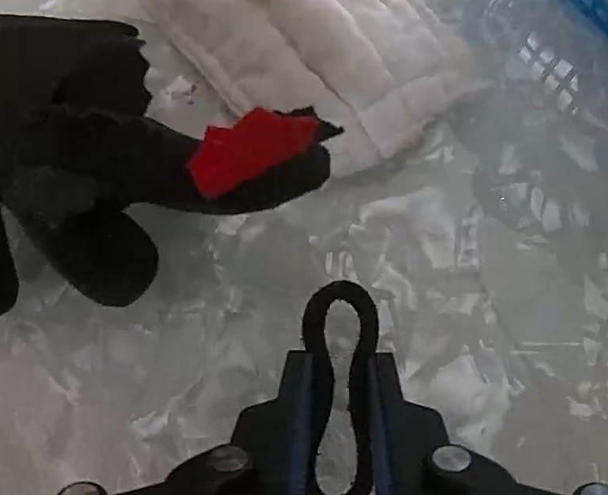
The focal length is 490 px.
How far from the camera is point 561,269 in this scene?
14.8cm

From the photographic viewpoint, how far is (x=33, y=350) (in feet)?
0.446

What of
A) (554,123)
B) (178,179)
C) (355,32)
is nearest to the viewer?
(178,179)

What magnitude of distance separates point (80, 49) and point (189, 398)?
10.8 centimetres

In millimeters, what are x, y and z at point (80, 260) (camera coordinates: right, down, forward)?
(-56, 3, 112)

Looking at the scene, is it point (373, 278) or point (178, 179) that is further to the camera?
point (373, 278)

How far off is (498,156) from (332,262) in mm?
73

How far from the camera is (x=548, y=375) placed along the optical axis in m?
0.136

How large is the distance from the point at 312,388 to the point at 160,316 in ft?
0.187

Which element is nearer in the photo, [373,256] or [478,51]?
[373,256]

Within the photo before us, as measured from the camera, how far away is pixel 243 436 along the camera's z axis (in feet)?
0.279

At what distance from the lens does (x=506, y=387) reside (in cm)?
13.5

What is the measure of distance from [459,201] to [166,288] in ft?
0.324

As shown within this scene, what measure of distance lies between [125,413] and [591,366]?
0.487ft

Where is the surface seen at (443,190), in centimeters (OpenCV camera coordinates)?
(4.6, -1.9, 15.6)

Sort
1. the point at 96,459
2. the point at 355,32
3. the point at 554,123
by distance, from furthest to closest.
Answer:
the point at 554,123 → the point at 355,32 → the point at 96,459

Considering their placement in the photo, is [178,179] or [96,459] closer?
[178,179]

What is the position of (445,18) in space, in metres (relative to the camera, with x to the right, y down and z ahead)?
(0.059, -0.098, 0.184)

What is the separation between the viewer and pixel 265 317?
0.141m

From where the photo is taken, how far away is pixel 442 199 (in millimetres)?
155

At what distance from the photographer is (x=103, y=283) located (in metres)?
0.115

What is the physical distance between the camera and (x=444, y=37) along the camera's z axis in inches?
6.06

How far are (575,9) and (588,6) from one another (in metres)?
0.010
